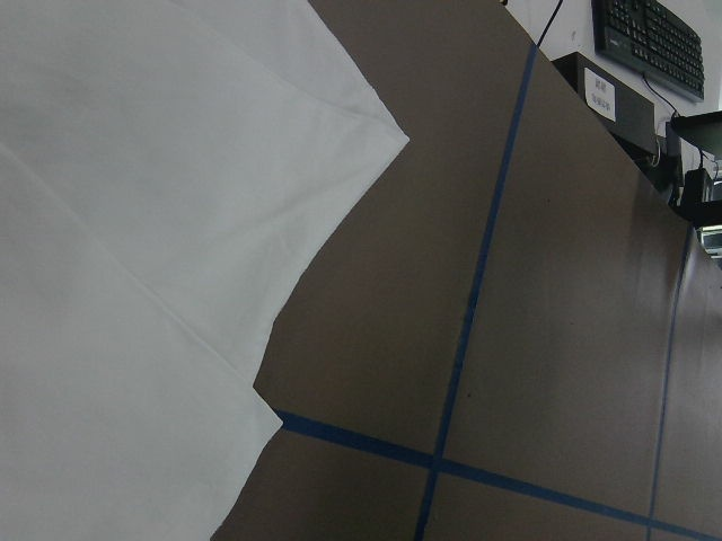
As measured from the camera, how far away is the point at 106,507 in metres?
0.244

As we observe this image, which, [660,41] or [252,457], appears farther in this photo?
[660,41]

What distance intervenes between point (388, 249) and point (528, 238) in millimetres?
176

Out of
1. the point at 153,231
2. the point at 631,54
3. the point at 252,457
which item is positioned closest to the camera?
the point at 153,231

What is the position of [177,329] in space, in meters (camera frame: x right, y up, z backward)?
(-0.094, -0.029, -0.268)

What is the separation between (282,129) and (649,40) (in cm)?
82.4

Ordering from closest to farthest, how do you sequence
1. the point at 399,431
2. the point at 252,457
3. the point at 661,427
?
1. the point at 252,457
2. the point at 399,431
3. the point at 661,427

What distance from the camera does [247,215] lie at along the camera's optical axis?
29.6 centimetres

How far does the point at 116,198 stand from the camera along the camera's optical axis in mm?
254

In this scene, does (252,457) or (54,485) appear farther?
(252,457)

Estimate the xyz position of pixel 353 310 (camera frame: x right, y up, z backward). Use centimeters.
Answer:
(-0.5, -2.4, -34.7)

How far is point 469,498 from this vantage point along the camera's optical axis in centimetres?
41.3

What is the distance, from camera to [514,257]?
0.468 meters

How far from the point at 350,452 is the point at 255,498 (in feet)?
0.228

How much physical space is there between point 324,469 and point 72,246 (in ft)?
0.634

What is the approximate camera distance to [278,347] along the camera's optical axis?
1.015 ft

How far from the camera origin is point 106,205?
251 mm

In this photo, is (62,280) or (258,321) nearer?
(62,280)

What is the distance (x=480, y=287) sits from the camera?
1.424 ft

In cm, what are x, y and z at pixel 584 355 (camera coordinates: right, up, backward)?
(23.0, -8.5, -54.0)

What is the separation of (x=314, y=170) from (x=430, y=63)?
0.153 metres

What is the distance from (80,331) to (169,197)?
0.257ft

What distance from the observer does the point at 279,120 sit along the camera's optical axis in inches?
12.39
